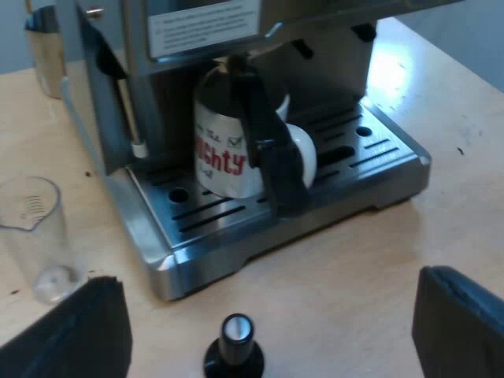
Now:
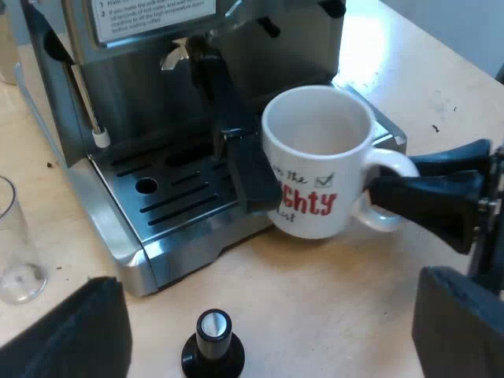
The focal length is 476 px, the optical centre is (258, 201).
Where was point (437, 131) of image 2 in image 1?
[462, 153]
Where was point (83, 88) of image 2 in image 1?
[127, 101]
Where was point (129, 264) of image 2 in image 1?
[159, 268]
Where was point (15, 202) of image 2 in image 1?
[59, 205]
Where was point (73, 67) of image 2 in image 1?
[120, 81]
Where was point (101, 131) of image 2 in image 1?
[141, 142]
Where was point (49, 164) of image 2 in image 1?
[87, 173]
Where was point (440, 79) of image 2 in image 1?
[466, 105]
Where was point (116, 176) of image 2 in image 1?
[151, 185]
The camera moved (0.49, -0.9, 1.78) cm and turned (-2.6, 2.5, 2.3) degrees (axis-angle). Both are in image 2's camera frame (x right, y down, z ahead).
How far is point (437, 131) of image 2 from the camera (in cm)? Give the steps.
Match in image 1: (462, 153)
Lens distortion: small
Without the rotation = (462, 153) rotated by (2.6, -2.5, -2.3) degrees = (437, 124)
Shift in y = 124 - 131 = -7 px, too small to triangulate
Estimated depth ≈ 59.5 cm
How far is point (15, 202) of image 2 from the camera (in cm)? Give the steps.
Match in image 1: (59, 205)
Lens distortion: small
Without the rotation = (59, 205) rotated by (2.6, -2.5, -2.3) degrees = (34, 192)
Shift in x = 34 - 15 = 19 px
Pixels from centre = 34 - 258 = -224 px
Depth = (focal length * move right - pixels from centre * move ahead) / shift = (476 * 0.49 - (-224) * 1.78) / 19 = (233.24 - (-398.72)) / 19 = 631.96 / 19 = 33.3 cm
